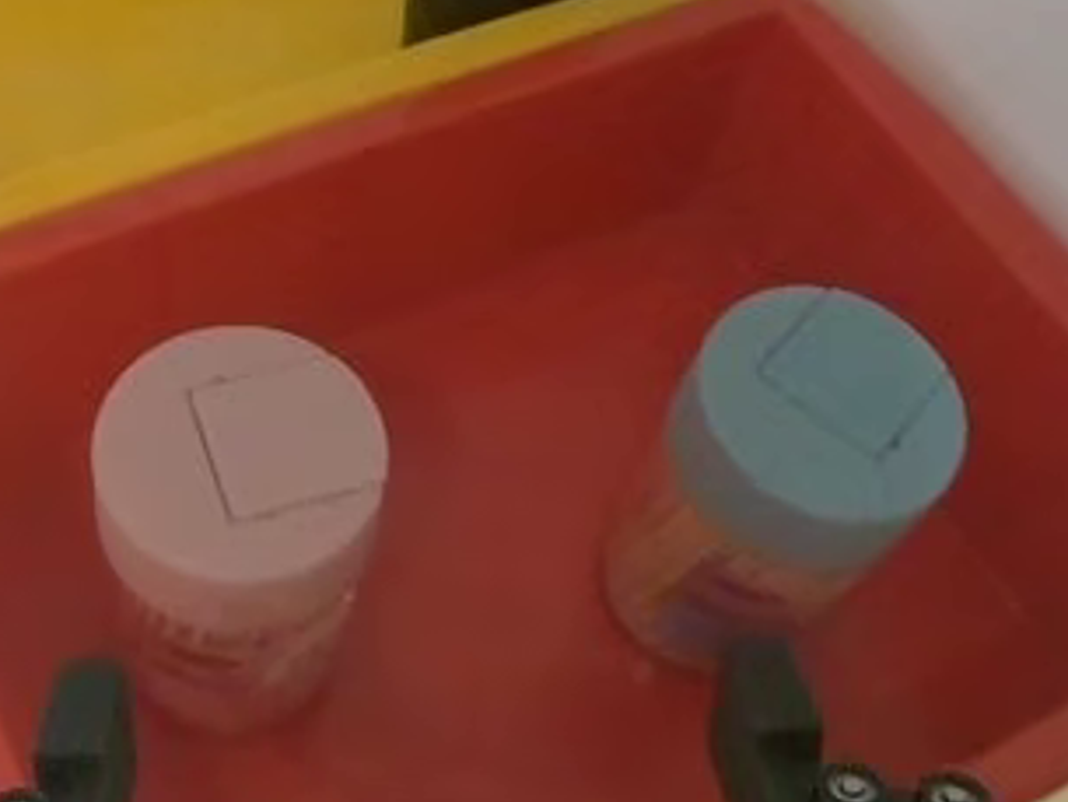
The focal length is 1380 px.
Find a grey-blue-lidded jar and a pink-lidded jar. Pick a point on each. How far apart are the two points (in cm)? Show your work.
Grey-blue-lidded jar: pixel (817, 425), depth ≈ 23.8 cm
Pink-lidded jar: pixel (239, 460), depth ≈ 22.6 cm
Difference in the image plane ≈ 9.9 cm
Depth difference = 23.8 - 22.6 = 1.2 cm
Distance = sqrt(difference in the image plane^2 + depth difference^2) = sqrt(9.9^2 + 1.2^2) = 10.0 cm
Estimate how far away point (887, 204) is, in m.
0.304
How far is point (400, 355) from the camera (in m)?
0.334
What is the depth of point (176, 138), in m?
0.277
